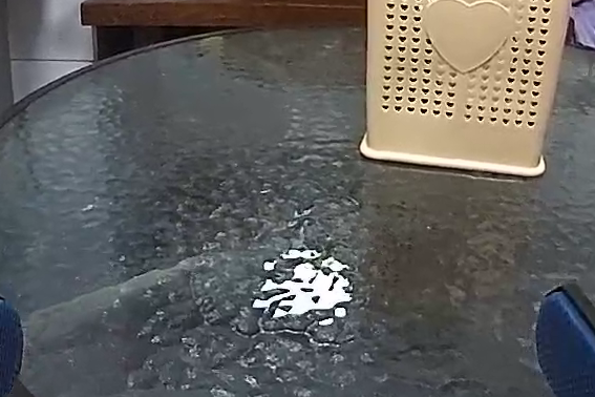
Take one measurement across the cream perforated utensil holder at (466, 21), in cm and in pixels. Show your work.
Actual span ≈ 13.0 cm
Edges: (367, 42), (559, 63)
Apparent span = √((559 − 367)² + (63 − 42)²) = 193 px
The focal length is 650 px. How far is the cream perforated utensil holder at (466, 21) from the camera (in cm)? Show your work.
Distance = focal length × actual span ÷ apparent span = 650 × 13.0 ÷ 193 = 43.8 cm
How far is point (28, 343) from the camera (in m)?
0.263
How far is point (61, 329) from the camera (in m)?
0.275
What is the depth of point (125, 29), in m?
1.078
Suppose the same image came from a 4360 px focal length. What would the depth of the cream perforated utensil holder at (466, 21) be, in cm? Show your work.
Distance = focal length × actual span ÷ apparent span = 4360 × 13.0 ÷ 193 = 293.7 cm
